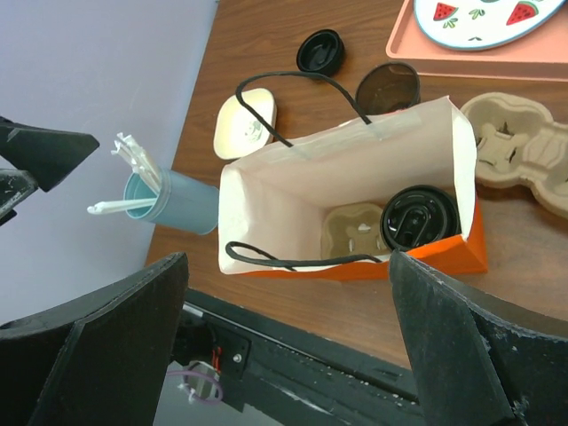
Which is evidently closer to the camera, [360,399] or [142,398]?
[142,398]

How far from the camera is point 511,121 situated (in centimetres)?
42.2

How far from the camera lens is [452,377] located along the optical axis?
93 millimetres

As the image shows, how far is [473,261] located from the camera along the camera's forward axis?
0.332 meters

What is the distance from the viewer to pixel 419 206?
38.5cm

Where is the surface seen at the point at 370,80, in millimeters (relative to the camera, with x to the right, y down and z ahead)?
(113, -197, 495)

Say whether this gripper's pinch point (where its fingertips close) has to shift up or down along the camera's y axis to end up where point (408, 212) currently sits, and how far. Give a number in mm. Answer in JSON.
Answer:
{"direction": "up", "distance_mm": 25}

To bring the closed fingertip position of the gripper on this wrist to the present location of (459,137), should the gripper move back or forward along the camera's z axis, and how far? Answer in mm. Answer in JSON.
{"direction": "forward", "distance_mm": 109}

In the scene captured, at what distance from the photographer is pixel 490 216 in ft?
1.492

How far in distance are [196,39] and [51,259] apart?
623 mm

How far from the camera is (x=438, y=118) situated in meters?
0.282

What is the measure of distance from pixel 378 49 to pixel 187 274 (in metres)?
0.585

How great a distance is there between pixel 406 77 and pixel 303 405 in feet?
1.649

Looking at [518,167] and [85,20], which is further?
[85,20]

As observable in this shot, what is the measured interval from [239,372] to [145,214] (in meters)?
0.318

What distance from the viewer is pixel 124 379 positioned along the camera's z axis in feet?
0.309

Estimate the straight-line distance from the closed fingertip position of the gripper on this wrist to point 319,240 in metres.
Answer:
0.384

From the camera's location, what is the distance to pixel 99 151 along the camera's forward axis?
73.7 cm

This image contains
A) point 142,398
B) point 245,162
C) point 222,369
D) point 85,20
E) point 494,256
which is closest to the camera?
point 142,398

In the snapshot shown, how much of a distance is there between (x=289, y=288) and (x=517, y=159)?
0.379m

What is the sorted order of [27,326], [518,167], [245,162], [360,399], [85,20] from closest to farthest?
[27,326] → [245,162] → [518,167] → [360,399] → [85,20]

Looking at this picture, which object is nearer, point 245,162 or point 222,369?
point 245,162

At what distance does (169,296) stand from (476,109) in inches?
17.55

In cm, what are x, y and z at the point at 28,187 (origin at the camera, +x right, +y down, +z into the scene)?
(-17.0, -2.0, 22.4)

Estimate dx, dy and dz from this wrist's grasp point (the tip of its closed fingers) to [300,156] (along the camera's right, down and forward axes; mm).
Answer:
(11, -79, 197)

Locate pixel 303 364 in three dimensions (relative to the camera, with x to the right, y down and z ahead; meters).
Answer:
(0.020, 0.230, 0.548)

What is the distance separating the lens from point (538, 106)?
0.393 m
